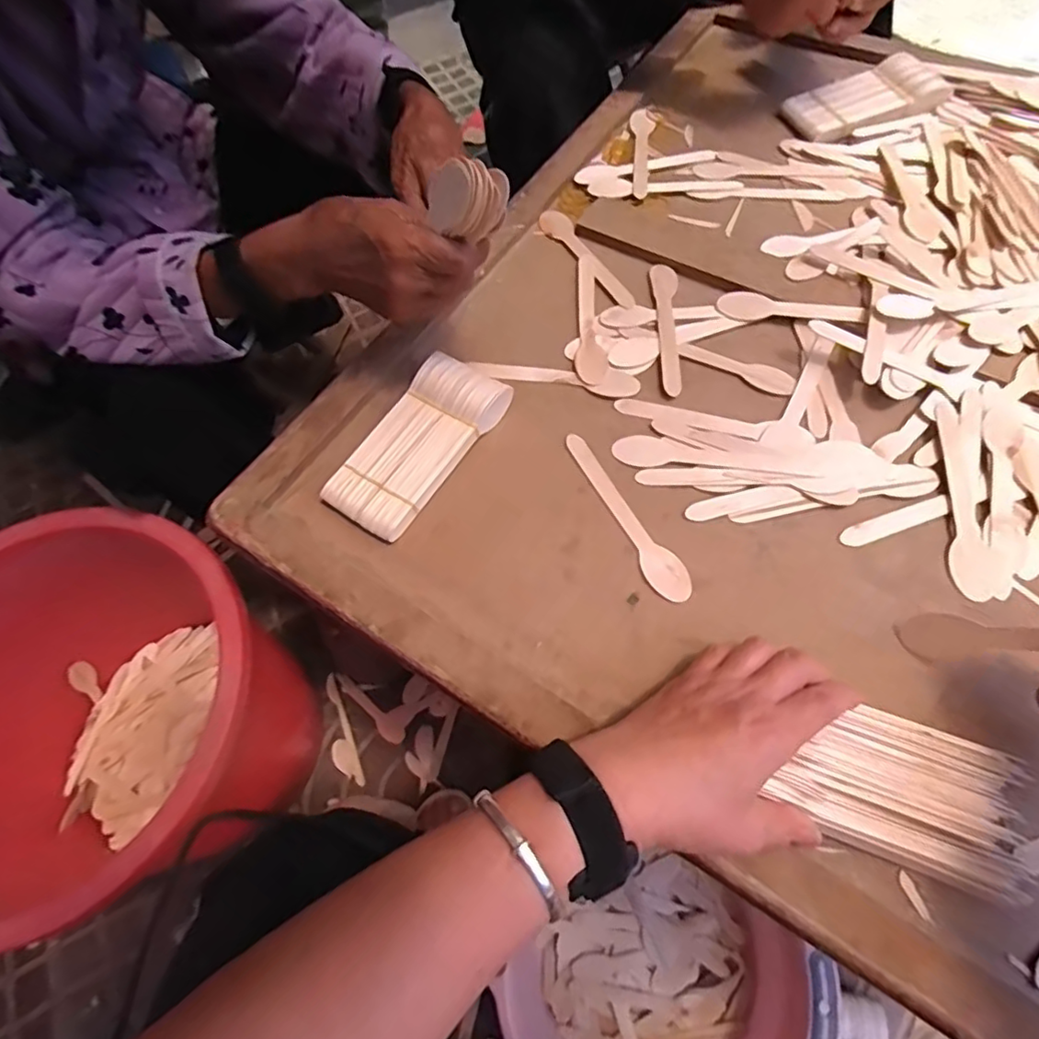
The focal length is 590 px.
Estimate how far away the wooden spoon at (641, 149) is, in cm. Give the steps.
Edge pixels: (642, 109), (642, 200)
Physical size parallel to the image plane ~ 10.0 cm
Size in pixels = 200 - 109 = 91 px
Depth = focal length * physical size / size in pixels = 590 * 10.0 / 91 = 64.8 cm
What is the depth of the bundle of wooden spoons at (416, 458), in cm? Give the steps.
Edge pixels: (479, 369), (354, 522)
Physical size parallel to the image plane ~ 15.5 cm
Size in pixels = sqrt((479 - 354)**2 + (522 - 369)**2) = 198 px
Depth = focal length * physical size / size in pixels = 590 * 15.5 / 198 = 46.2 cm
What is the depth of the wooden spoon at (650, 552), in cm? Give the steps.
Edge pixels: (565, 443), (690, 597)
Physical size parallel to the image plane ~ 14.8 cm
Size in pixels = sqrt((690 - 565)**2 + (597 - 443)**2) = 198 px
Depth = focal length * physical size / size in pixels = 590 * 14.8 / 198 = 44.1 cm
